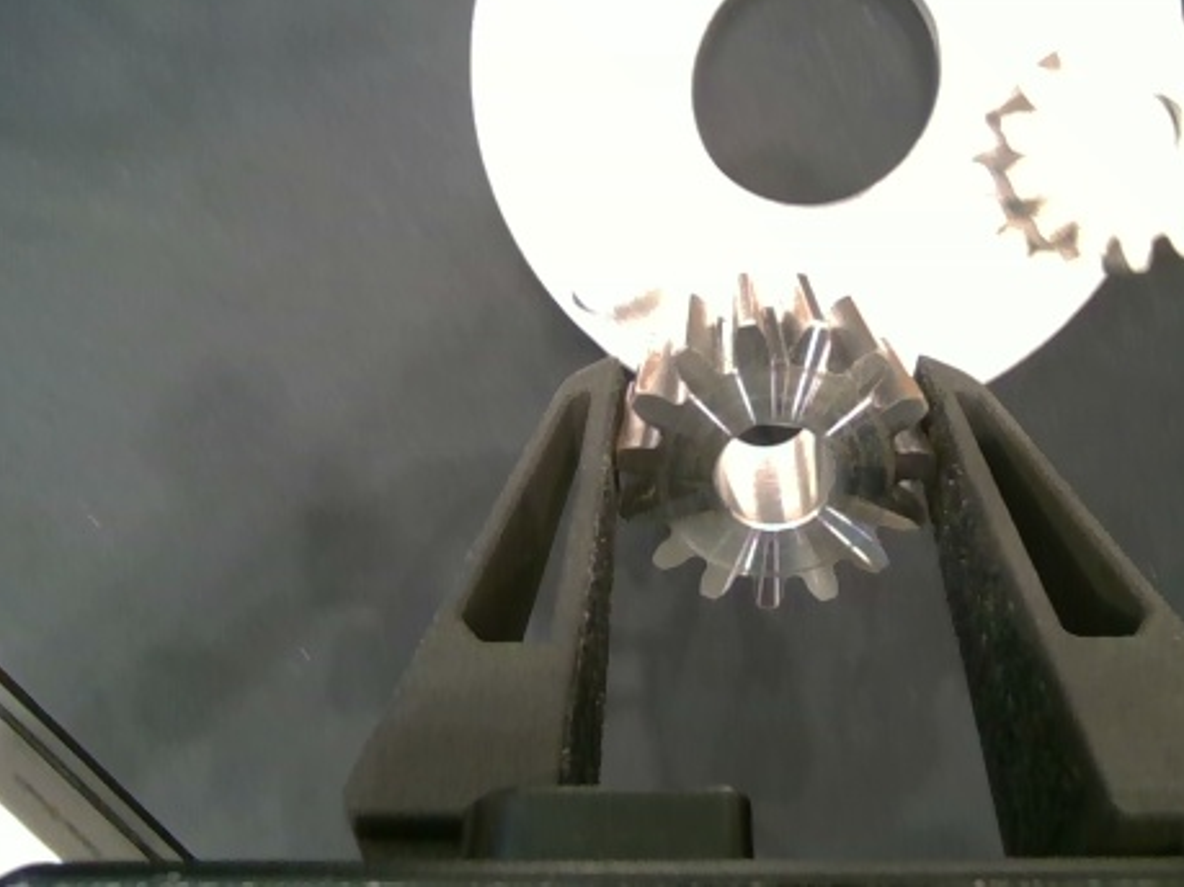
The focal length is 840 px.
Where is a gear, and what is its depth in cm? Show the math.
Position in the image: (769, 439)
Endpoints: (768, 607), (780, 308)
Apparent span = √((780 − 768)² + (607 − 308)²) = 299 px
Real span ≈ 4.1 cm
Distance = focal length × real span ÷ apparent span = 840 × 4.1 ÷ 299 = 11.5 cm
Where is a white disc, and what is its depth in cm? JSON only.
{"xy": [633, 220], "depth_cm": 17.0}
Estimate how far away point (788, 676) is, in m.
0.20
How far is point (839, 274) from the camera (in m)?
0.17
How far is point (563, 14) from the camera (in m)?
0.16
